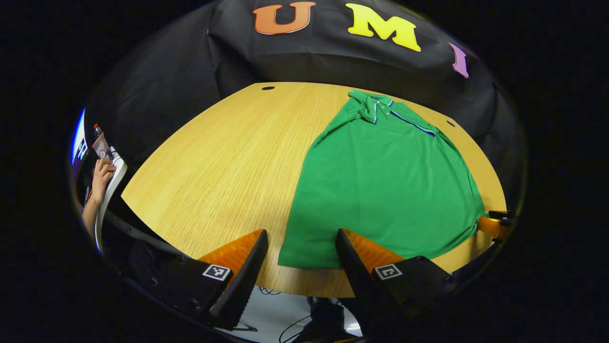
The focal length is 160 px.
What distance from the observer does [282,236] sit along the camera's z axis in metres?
0.14

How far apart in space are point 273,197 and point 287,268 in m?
0.09

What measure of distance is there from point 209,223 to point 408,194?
0.26m

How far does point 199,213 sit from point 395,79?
2.661 ft

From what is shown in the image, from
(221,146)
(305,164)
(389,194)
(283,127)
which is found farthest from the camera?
(283,127)

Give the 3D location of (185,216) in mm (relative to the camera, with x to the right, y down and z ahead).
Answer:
(-157, 63, 151)

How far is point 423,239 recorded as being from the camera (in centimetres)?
12.2

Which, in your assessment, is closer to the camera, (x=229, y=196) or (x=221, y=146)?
(x=229, y=196)

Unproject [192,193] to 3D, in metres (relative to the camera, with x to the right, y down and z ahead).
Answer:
(-0.161, 0.031, 0.177)

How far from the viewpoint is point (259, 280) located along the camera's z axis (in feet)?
0.36

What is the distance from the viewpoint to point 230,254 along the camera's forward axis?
9.2 centimetres

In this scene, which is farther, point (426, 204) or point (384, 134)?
point (384, 134)

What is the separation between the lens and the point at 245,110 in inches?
14.02

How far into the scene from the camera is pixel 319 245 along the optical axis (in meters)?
0.14

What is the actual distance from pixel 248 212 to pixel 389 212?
6.53 inches

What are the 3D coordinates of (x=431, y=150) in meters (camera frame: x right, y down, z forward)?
(0.273, -0.058, 0.233)

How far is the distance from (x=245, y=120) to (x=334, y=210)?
29.6 cm

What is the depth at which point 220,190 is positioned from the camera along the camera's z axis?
0.18m

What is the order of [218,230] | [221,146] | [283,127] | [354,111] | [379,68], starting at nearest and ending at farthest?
[218,230]
[221,146]
[283,127]
[354,111]
[379,68]

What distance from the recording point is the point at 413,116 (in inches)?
13.54

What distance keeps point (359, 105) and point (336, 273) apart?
1.414ft

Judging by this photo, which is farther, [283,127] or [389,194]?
[283,127]

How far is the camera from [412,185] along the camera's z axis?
0.18 meters
